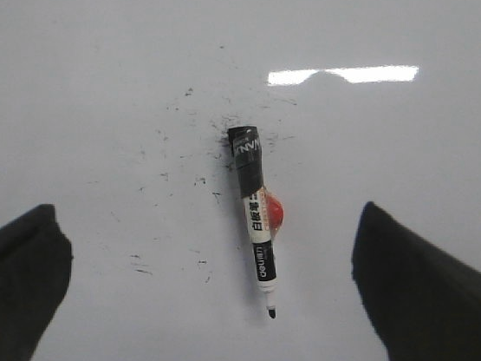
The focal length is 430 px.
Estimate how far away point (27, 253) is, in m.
0.091
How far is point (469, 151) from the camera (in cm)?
31.1
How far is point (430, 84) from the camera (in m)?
0.308
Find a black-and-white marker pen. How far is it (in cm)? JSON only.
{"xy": [256, 213], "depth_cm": 29.9}
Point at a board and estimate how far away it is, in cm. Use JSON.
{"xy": [94, 56], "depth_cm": 32.0}
